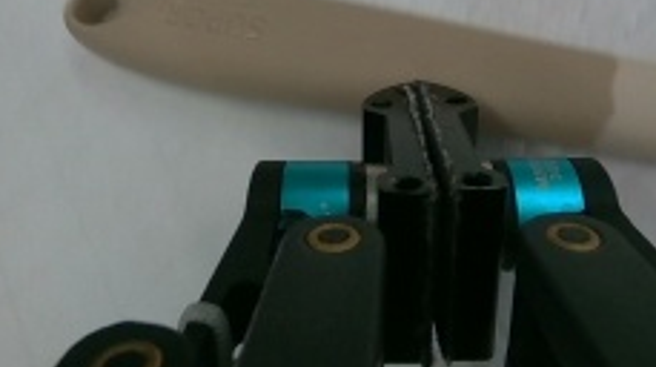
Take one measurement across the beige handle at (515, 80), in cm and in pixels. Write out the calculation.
Physical size ≈ 1.4 cm
Endpoints: (507, 130), (523, 37)
Size in pixels = √((523 - 507)² + (130 - 37)²) = 94 px
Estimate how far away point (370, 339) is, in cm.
5.4
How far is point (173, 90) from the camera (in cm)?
14.5
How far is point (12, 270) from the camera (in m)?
0.147
